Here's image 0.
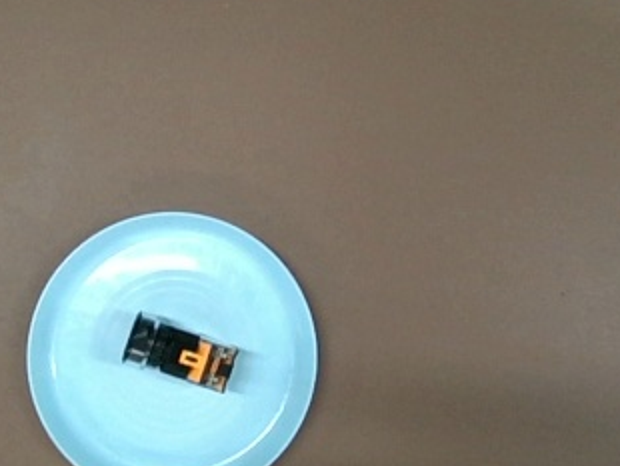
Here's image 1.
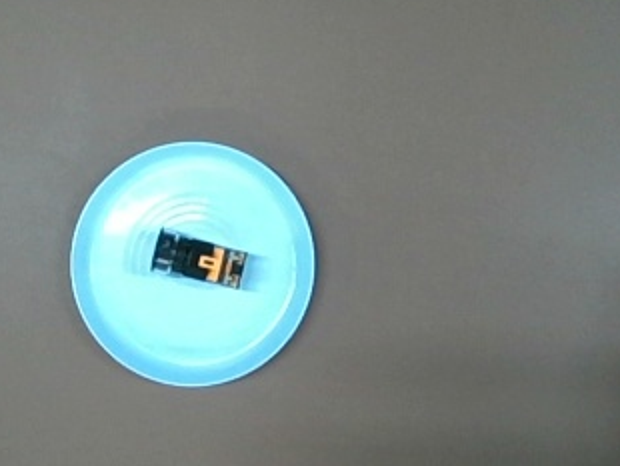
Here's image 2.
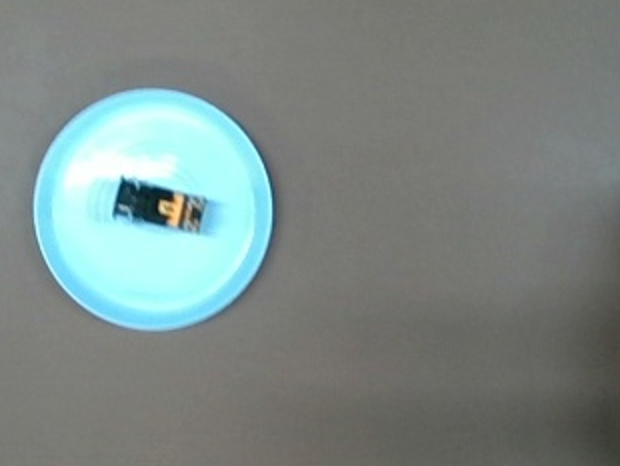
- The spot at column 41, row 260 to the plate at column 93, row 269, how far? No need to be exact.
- 44 mm
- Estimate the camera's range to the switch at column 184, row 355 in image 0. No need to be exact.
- 466 mm
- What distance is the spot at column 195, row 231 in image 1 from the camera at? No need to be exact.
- 595 mm
